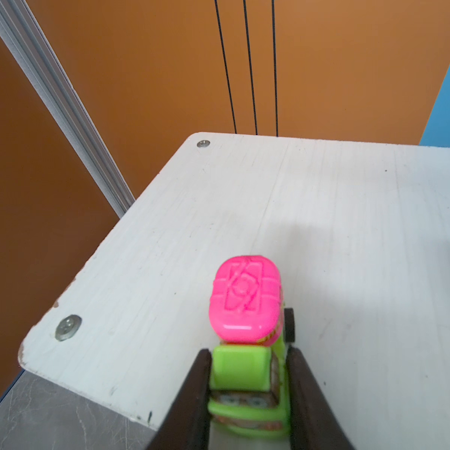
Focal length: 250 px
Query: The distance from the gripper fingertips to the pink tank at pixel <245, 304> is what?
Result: About 2.8 centimetres
